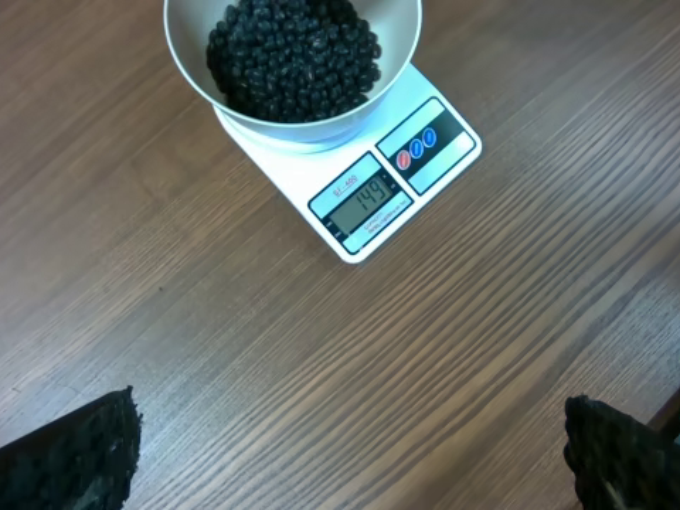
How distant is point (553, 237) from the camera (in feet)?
1.236

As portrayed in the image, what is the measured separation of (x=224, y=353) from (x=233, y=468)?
0.086 meters

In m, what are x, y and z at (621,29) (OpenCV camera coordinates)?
(0.259, -0.208, 0.407)

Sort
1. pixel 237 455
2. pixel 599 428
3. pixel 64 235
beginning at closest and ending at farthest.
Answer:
1. pixel 599 428
2. pixel 237 455
3. pixel 64 235

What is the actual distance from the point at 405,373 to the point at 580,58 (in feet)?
1.051

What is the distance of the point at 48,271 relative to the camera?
37.7 cm

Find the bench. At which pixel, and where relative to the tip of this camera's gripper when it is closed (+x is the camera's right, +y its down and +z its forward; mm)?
(121, 213), offset (-183, -68, 289)

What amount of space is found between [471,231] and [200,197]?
0.226 m

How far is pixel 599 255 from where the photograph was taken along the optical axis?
0.374m

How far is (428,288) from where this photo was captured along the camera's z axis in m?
0.371

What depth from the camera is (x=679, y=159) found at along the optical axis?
387 millimetres

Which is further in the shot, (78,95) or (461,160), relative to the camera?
(78,95)

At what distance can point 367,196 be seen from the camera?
363mm

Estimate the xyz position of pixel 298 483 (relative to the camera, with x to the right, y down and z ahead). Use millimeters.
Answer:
(-31, 174, 349)

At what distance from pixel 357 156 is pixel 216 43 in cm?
13.5

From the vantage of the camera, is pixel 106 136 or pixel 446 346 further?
pixel 106 136

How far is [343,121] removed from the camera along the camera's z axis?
29.3 centimetres

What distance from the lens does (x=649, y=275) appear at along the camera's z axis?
0.371 metres
